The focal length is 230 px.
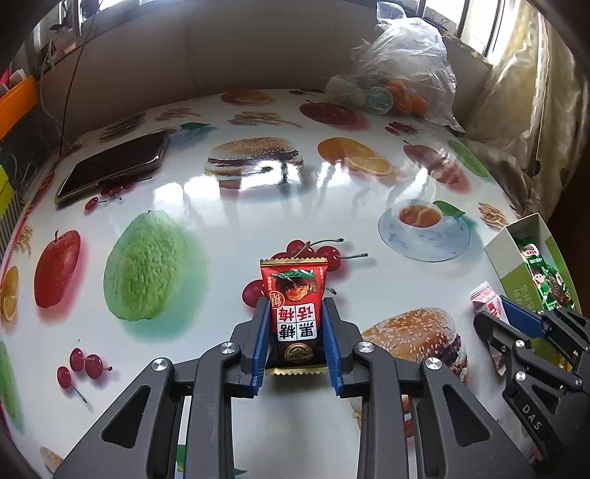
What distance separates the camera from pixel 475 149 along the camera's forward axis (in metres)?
0.399

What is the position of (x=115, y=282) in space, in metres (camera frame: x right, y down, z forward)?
(-0.128, 0.025, 0.125)

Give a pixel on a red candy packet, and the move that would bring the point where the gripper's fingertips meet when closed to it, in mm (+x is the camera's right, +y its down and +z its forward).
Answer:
(295, 291), offset (1, -12, -13)

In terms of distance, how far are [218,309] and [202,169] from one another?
0.134m

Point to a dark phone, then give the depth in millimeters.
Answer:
(114, 166), 183 millimeters

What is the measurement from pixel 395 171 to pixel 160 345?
0.253m

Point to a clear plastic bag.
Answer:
(398,74)

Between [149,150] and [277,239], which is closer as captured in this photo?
[277,239]

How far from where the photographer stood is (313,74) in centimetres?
32.7

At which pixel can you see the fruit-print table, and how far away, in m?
[258, 206], 0.169 m

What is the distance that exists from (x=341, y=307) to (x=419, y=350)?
0.200 feet

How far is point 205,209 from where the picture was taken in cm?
16.5

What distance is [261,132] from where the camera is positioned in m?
0.231

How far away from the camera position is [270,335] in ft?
0.346

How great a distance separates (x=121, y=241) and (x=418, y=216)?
0.252m

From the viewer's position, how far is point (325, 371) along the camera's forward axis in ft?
0.345

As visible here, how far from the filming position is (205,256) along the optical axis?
14.4cm

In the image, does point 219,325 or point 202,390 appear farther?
point 219,325

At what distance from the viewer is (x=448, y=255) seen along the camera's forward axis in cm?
15.9

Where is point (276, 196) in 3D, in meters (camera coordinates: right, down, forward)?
(-0.014, -0.040, 0.176)

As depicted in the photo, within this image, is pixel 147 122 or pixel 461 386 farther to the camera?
pixel 147 122
